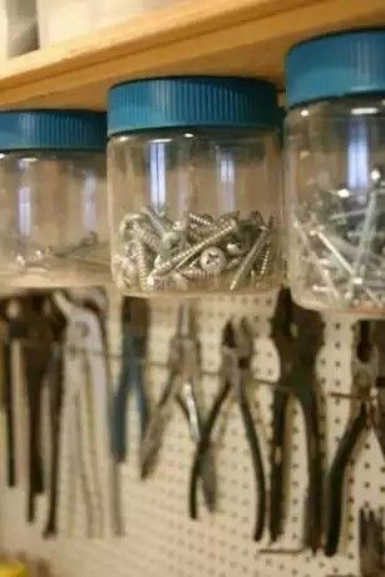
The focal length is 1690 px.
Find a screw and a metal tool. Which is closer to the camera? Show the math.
Screw: pixel (316, 262), depth ~ 84.4 cm
Metal tool: pixel (300, 386), depth ~ 108.1 cm
Depths: 84.4 < 108.1
Closer to the camera: screw
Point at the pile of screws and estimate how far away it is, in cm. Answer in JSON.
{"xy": [195, 252], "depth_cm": 89.9}
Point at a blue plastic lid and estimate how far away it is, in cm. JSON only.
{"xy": [192, 103], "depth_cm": 89.7}
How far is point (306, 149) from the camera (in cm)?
88.7
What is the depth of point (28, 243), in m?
1.047
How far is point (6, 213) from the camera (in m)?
1.057
